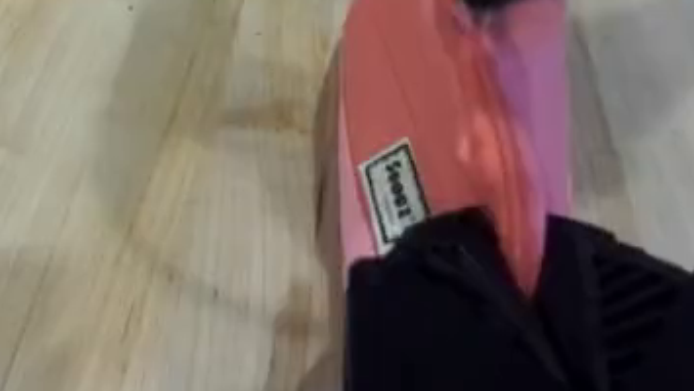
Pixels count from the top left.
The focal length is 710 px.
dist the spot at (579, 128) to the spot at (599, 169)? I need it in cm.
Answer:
Somewhere around 2.5 cm.
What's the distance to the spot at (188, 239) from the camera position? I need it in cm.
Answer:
Around 26.0 cm.
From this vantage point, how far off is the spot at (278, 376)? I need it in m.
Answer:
It's roughly 0.234 m from the lens.
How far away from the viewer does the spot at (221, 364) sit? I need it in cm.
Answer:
It's 23.3 cm away.
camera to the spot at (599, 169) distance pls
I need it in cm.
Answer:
Approximately 32.3 cm.
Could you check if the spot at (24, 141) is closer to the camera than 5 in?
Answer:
Nope
